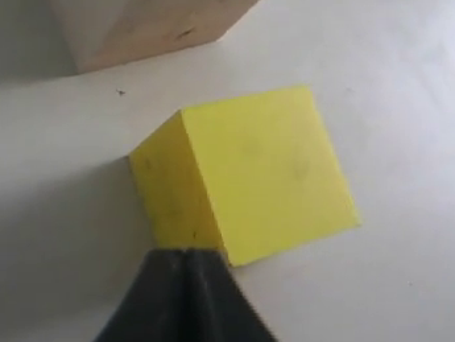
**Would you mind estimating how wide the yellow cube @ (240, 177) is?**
8.1 cm

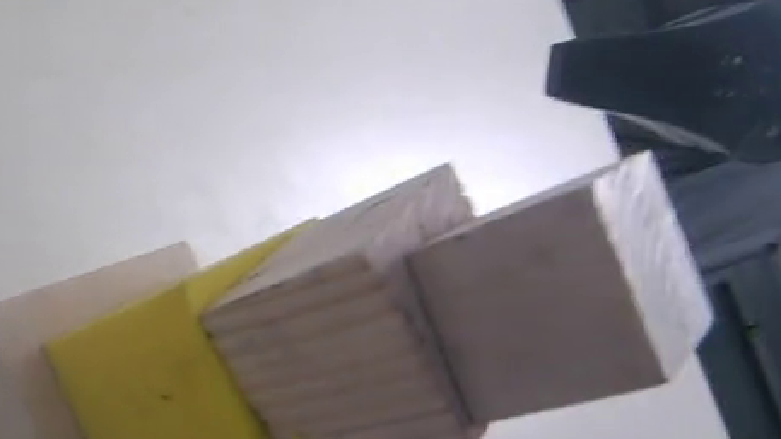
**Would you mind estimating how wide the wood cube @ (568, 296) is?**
4.0 cm

